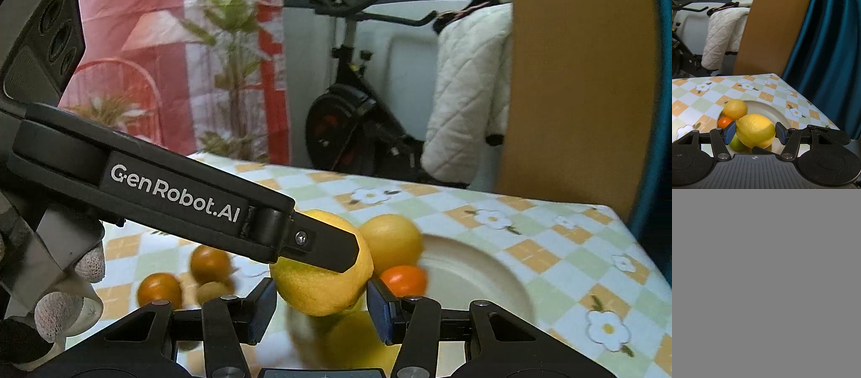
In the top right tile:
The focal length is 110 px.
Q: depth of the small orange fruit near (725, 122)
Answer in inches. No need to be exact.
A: 9 inches
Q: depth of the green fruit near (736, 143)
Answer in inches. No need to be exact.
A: 8 inches
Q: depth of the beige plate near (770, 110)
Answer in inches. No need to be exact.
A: 13 inches
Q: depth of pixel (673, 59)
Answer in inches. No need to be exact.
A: 29 inches
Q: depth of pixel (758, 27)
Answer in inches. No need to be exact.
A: 20 inches
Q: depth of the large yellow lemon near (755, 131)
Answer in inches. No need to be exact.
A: 5 inches
